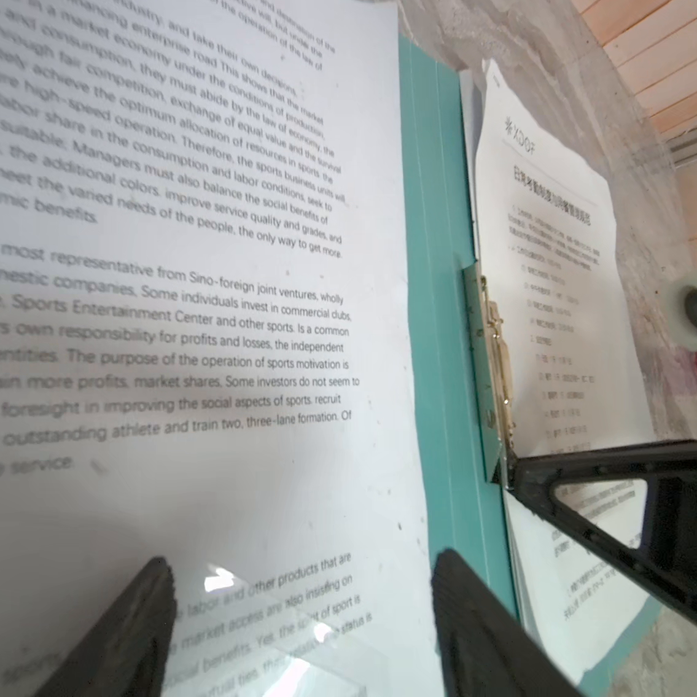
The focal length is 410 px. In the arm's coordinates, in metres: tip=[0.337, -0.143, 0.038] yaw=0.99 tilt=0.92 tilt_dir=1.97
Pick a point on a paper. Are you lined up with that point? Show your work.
Paper: at (66, 280)
Going straight down, the gripper lands at: (246, 557)
Error right in the image: about -0.051 m
Error up in the image: about 0.063 m
Image right, in the arm's axes = (cos(yaw), sin(yaw)) = (cos(0.99), sin(0.99)) = (0.549, 0.836)
Image up, in the arm's axes = (-sin(yaw), cos(yaw)) = (-0.836, 0.549)
Move = error right * image right + error up * image up = -0.051 * (0.549, 0.836) + 0.063 * (-0.836, 0.549) = (-0.081, -0.008) m
New position = tip + move = (0.337, -0.143) + (-0.081, -0.008) = (0.256, -0.151) m
Length of the move = sqrt((-0.081)^2 + (-0.008)^2) = 0.081 m
Lined up (within 0.02 m)? 0.081 >= 0.02, so no
